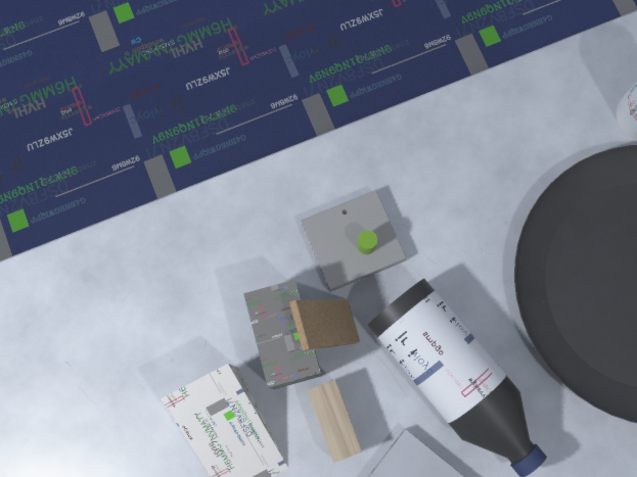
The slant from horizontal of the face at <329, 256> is 0°.
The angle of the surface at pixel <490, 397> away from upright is 82°.
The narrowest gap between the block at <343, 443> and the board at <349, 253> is 8.5 centimetres.
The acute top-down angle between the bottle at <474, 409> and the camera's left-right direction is 51°.
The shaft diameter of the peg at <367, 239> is 1.8 centimetres.
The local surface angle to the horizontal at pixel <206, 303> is 0°.
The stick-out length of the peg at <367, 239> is 2.8 centimetres.
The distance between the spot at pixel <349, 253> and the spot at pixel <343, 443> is 17.6 centimetres.
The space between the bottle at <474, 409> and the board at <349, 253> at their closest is 2.8 centimetres.
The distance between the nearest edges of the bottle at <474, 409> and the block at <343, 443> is 5.4 centimetres.
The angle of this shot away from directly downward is 12°.
